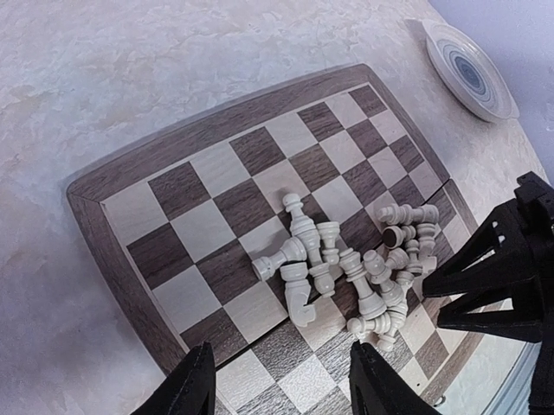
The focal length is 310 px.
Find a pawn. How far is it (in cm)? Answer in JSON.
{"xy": [293, 251], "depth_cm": 17.7}
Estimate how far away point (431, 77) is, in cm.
35.4
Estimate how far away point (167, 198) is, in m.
0.181
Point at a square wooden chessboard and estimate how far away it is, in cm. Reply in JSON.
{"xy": [177, 215], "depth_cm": 18.0}
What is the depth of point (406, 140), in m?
0.258
